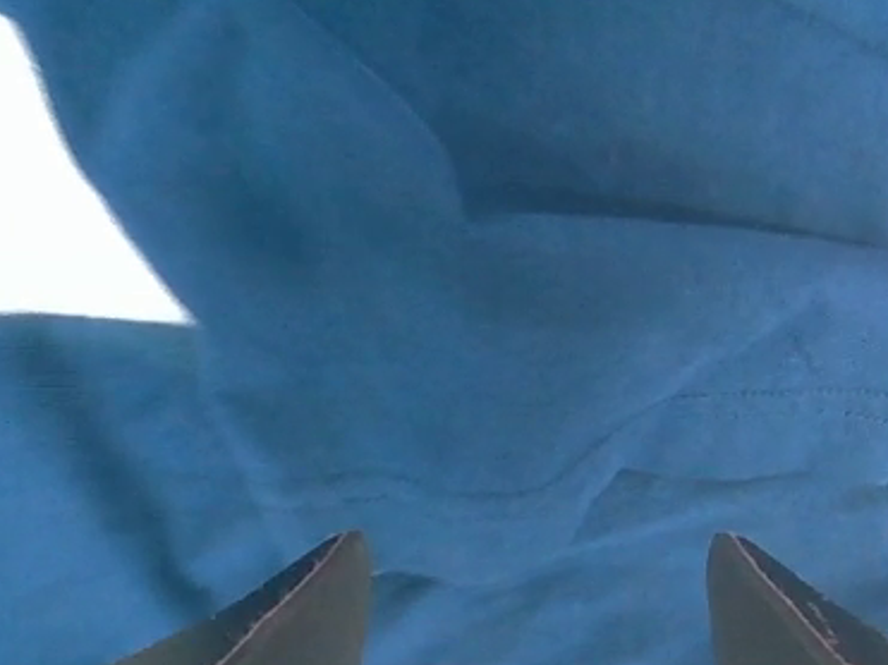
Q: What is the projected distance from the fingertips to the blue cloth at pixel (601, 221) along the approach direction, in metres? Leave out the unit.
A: 0.078
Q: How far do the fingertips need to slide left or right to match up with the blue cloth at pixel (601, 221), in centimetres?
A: 1.4 right
